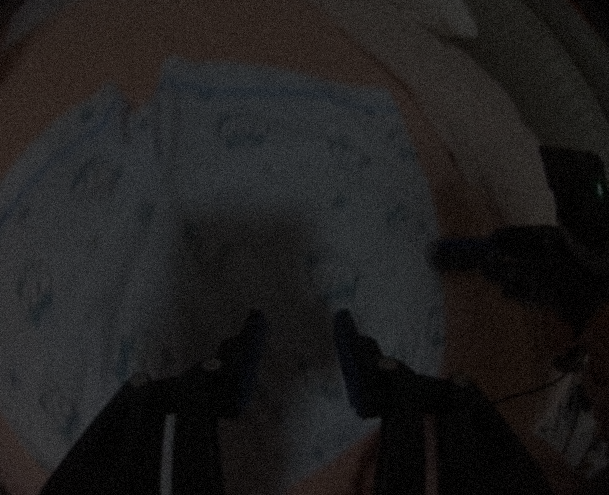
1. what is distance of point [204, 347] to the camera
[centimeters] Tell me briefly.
13.1 cm, roughly.
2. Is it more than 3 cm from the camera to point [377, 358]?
yes
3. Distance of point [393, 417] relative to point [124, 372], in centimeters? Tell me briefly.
My estimate is 14.7 cm.
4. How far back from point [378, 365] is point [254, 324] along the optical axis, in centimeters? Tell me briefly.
Around 3.0 cm deeper.
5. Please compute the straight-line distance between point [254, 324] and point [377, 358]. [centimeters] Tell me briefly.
5.7 cm
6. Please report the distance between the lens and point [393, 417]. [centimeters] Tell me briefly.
Approximately 5.5 cm.
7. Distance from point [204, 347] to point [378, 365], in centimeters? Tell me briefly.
That's roughly 10.2 cm.
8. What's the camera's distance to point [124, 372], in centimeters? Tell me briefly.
Roughly 10.7 cm from the viewpoint.
